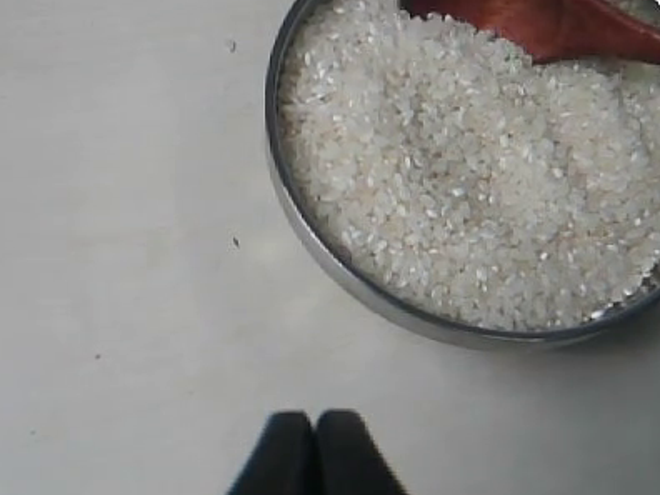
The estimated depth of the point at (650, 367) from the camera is 0.29 metres.
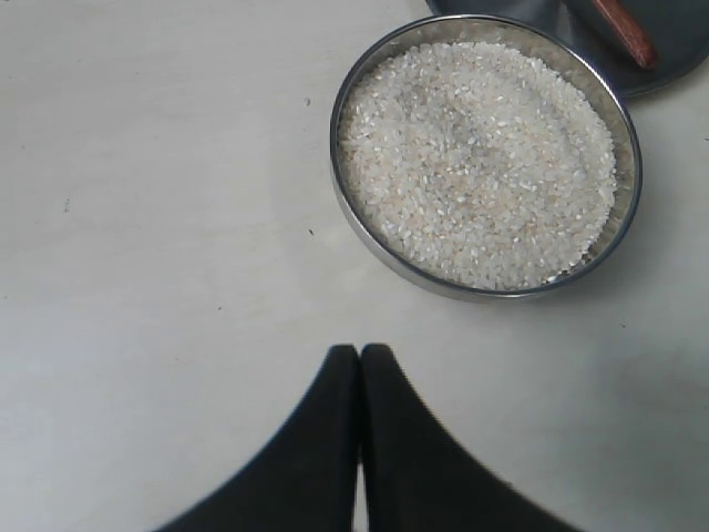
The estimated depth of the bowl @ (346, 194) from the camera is 0.22 metres.
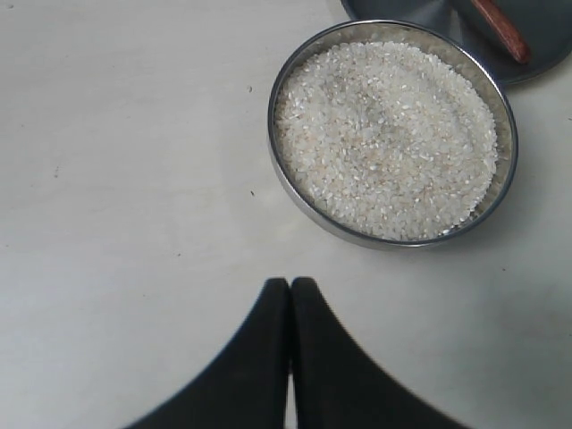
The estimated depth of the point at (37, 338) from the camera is 0.25 metres.
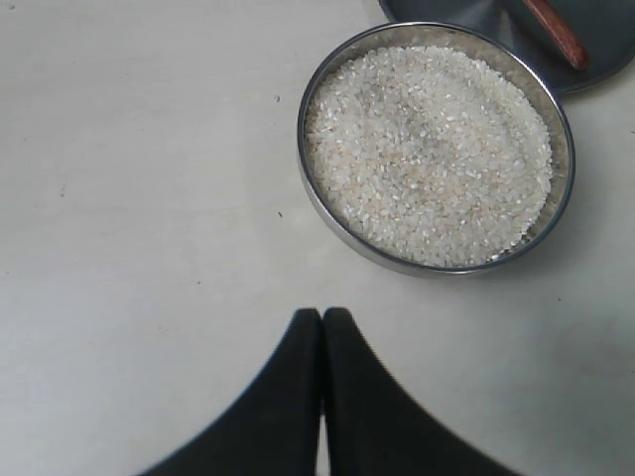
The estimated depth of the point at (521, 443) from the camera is 0.26 metres.
